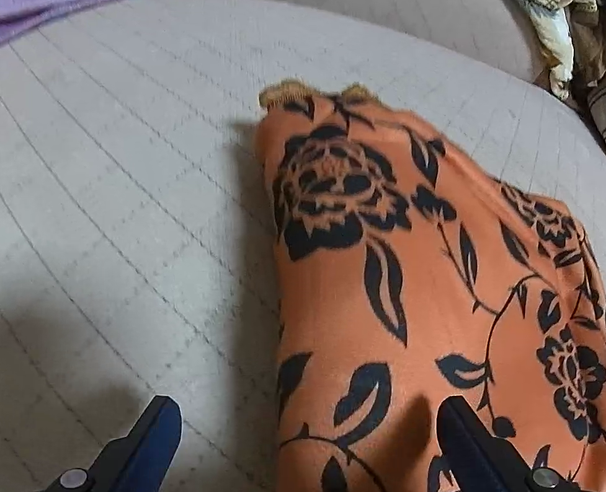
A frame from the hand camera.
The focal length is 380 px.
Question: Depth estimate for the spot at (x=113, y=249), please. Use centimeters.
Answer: 17.2 cm

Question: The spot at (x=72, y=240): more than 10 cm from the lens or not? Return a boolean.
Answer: true

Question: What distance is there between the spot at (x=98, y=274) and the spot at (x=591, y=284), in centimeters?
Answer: 28.0 cm

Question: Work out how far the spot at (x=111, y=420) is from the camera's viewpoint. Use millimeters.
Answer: 129 mm

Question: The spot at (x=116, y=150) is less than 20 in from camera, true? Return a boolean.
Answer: true

